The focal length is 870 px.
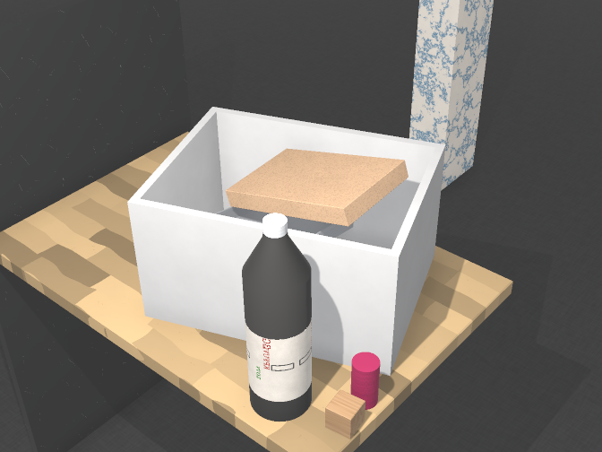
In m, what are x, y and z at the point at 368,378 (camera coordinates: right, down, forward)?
(0.092, 0.207, 1.176)

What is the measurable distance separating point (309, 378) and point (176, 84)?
31.78 inches

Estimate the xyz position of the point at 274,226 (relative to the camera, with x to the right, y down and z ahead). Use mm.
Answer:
(-32, 1, 1037)

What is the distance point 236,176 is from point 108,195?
28.5cm

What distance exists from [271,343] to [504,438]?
103.7cm

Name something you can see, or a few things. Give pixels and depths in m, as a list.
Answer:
- box [318,186]: 1.271 m
- cylinder [365,378]: 1.174 m
- cube [345,413]: 1.154 m
- bottle [278,324]: 1.088 m

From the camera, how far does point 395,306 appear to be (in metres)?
1.187

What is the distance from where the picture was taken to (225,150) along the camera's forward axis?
58.96 inches

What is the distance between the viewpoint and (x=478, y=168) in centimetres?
286.9

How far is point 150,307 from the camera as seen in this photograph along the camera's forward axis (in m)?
1.356

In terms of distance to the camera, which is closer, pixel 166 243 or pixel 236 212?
pixel 166 243

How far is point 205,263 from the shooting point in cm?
126.0

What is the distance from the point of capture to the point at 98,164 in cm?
167.9

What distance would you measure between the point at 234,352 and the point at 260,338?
0.205m

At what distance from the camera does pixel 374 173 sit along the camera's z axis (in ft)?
4.127

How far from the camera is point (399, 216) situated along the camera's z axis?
145.4cm

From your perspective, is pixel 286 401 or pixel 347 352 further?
pixel 347 352

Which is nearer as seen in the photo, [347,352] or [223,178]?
[347,352]
